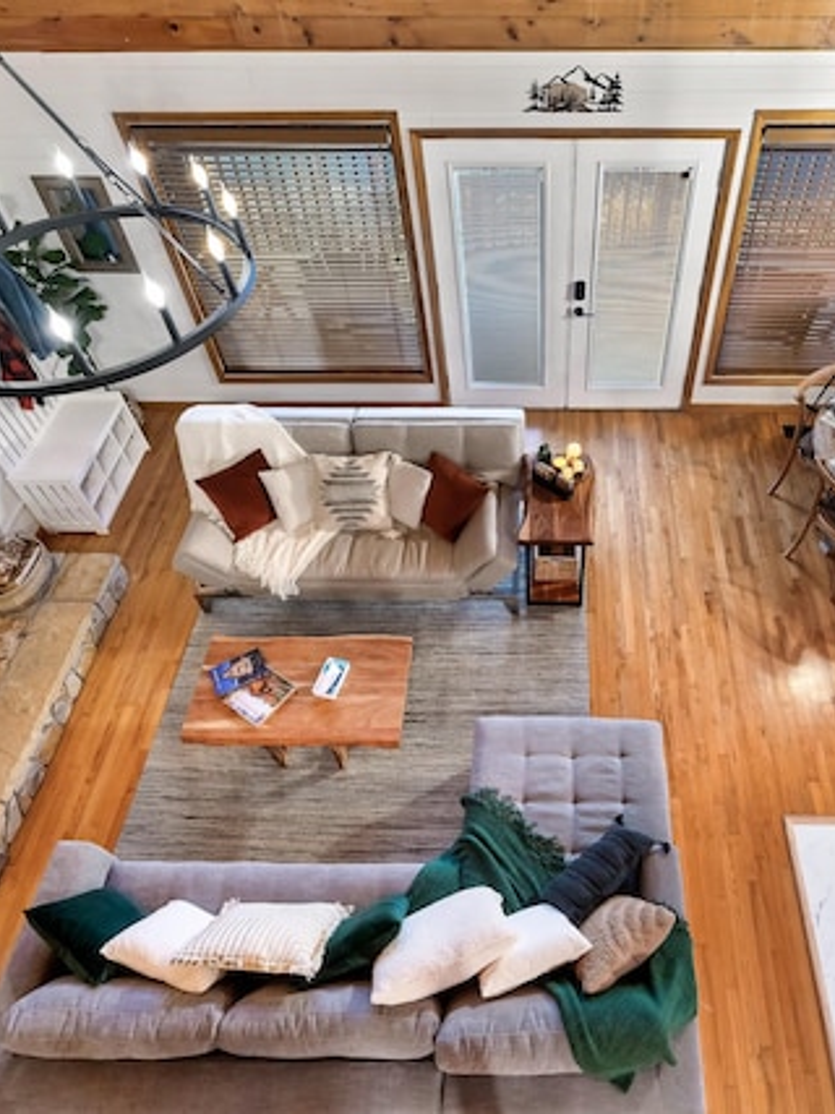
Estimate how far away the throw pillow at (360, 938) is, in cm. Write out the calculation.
Edge pixels: (311, 981), (406, 894)
True size ≈ 39.2 cm
Size in the image = sqrt((406 - 311)^2 + (981 - 894)^2) = 129 px
Focal length ≈ 790 px
Depth = focal length * true size / size in the image = 790 * 39.2 / 129 = 240.1 cm
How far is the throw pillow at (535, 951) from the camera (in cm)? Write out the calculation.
Edge pixels: (478, 991), (588, 939)
True size ≈ 35.7 cm
Size in the image = sqrt((588 - 478)^2 + (991 - 939)^2) = 122 px
Depth = focal length * true size / size in the image = 790 * 35.7 / 122 = 231.2 cm
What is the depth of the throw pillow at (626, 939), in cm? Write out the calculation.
Edge pixels: (581, 990), (666, 906)
True size ≈ 35.5 cm
Size in the image = sqrt((666 - 581)^2 + (990 - 906)^2) = 120 px
Depth = focal length * true size / size in the image = 790 * 35.5 / 120 = 233.7 cm
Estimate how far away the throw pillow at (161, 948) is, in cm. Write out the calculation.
Edge pixels: (100, 950), (222, 977)
True size ≈ 37.8 cm
Size in the image = sqrt((222 - 100)^2 + (977 - 950)^2) = 125 px
Depth = focal length * true size / size in the image = 790 * 37.8 / 125 = 238.9 cm
